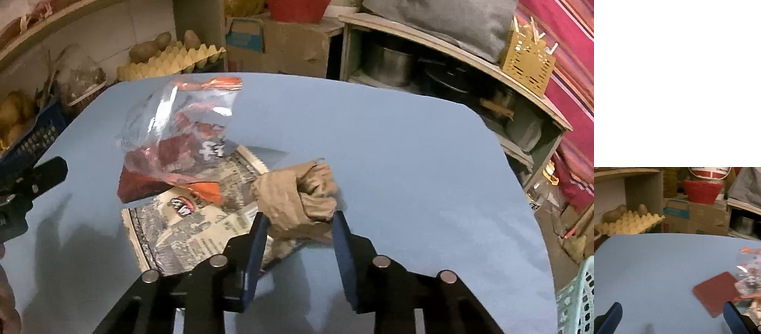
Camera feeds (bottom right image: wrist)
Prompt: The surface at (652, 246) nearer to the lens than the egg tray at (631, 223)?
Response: Yes

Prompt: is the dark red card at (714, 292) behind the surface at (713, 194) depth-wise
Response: No

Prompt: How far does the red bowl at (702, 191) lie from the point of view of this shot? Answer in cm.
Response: Approximately 60.2 centimeters

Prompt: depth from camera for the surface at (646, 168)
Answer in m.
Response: Approximately 0.454 meters

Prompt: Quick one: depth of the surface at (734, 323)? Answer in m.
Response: Approximately 0.078 meters

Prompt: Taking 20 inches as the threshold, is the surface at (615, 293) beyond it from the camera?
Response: No

